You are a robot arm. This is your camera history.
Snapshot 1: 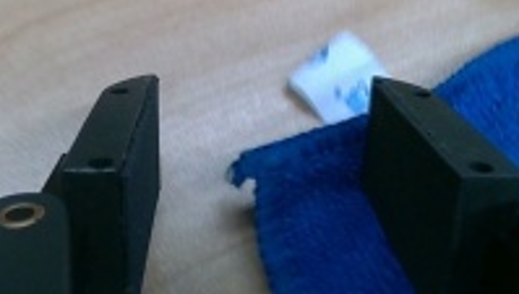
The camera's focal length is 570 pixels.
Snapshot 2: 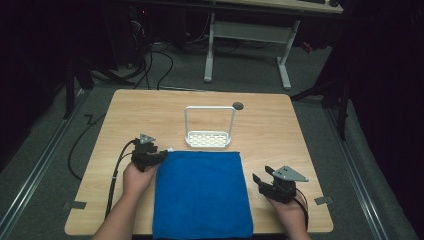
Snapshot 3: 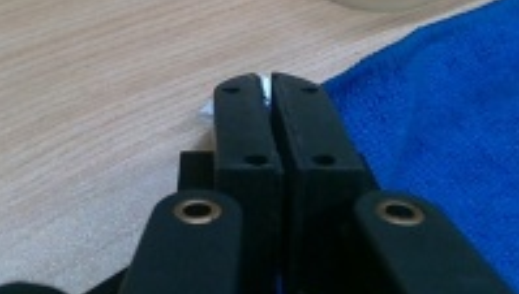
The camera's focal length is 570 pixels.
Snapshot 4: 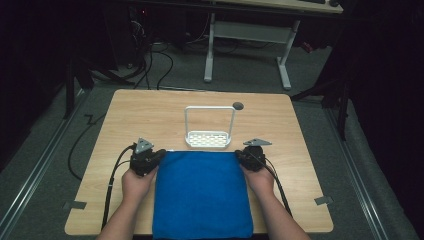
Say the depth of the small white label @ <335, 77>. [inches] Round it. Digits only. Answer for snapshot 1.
5
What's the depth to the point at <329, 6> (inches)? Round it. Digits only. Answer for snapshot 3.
8
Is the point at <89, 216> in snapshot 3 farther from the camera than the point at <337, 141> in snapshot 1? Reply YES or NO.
YES.
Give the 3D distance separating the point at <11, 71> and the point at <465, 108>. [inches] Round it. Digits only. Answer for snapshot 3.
5
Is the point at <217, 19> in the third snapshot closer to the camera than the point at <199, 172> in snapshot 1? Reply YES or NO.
NO.
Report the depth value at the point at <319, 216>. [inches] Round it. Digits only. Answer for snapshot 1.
4
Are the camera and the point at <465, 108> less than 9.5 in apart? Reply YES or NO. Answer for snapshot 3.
YES.
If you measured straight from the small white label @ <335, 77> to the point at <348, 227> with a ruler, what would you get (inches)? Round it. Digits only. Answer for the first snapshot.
2
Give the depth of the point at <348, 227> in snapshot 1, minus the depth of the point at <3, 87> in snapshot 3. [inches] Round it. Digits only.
-2
